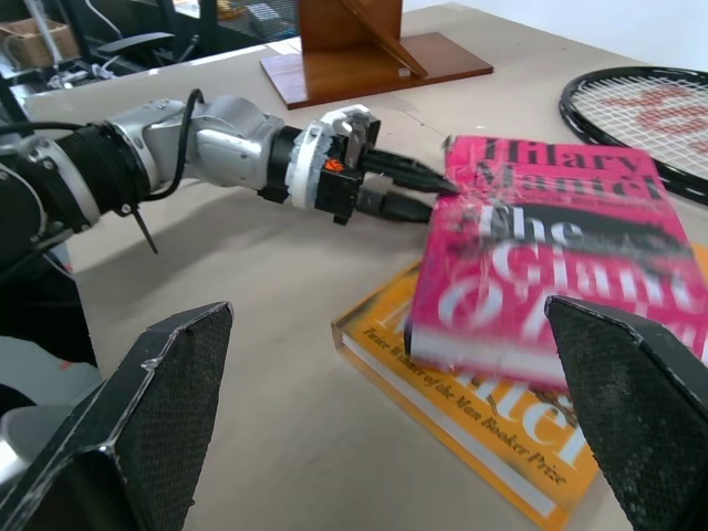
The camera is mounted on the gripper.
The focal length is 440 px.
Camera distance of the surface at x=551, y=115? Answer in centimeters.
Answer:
50.5
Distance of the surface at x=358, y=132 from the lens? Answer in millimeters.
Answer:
321
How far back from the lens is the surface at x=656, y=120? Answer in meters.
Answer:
0.476
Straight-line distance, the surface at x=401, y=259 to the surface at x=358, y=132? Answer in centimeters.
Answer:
10.2
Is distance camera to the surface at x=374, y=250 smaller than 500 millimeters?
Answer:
yes
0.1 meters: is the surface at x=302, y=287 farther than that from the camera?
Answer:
yes
